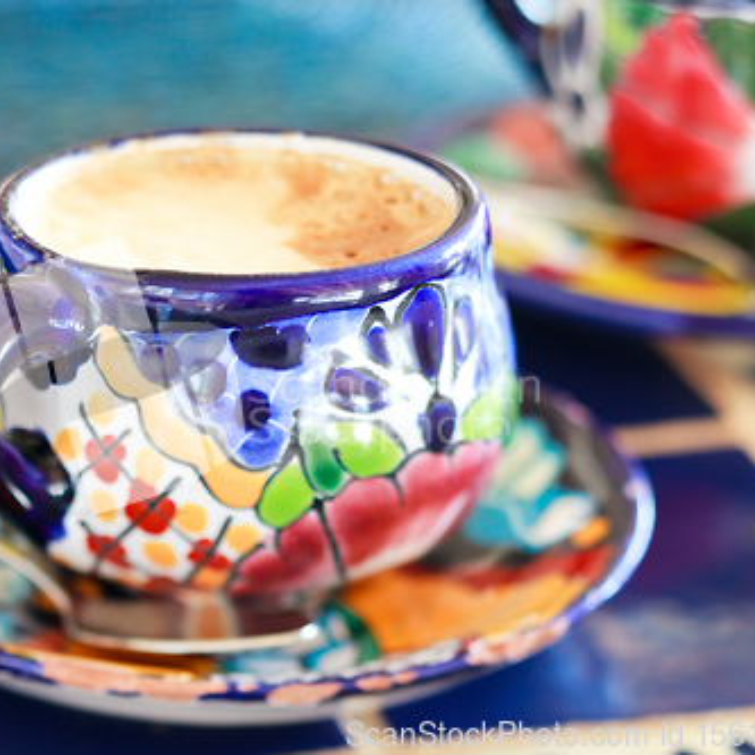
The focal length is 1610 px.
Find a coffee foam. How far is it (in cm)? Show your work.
Pixel: (234, 202)
Endpoints: (12, 202), (452, 202)
Apparent size = 452 - 12 = 440 px
Real size ~ 8.8 cm
Depth = focal length * real size / apparent size = 1610 * 8.8 / 440 = 32.2 cm
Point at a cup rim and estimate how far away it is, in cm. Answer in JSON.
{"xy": [323, 277], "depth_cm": 26.6}
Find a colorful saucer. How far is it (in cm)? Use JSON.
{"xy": [361, 642], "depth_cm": 29.5}
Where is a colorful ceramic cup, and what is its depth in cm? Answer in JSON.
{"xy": [225, 400], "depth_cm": 27.1}
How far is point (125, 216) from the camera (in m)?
0.317
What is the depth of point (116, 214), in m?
0.317
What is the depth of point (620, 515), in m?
0.312
